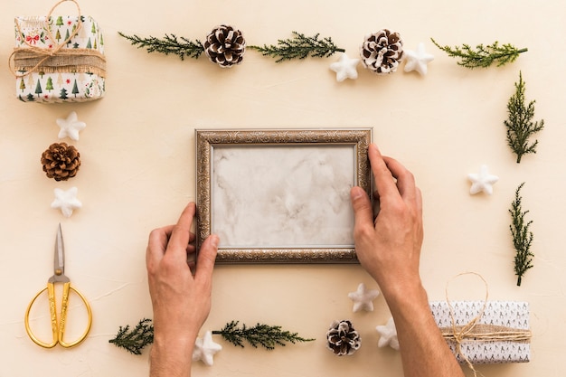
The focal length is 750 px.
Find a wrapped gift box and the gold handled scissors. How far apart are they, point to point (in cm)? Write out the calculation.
Wrapped gift box: at (486, 330), depth ≈ 92.7 cm
Gold handled scissors: at (53, 304), depth ≈ 95.2 cm
Gap across the image ≈ 54.1 cm
Depth gap = 95.2 - 92.7 = 2.5 cm
Straight-line distance = √(gap across the image² + depth gap²) = √(54.1² + 2.5²) = 54.2 cm
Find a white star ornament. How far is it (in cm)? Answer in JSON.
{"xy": [205, 349], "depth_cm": 94.5}
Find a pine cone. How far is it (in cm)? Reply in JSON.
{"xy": [382, 51], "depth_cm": 92.6}
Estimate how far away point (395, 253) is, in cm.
90.5
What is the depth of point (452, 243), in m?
0.959
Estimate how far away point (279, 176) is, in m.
0.954
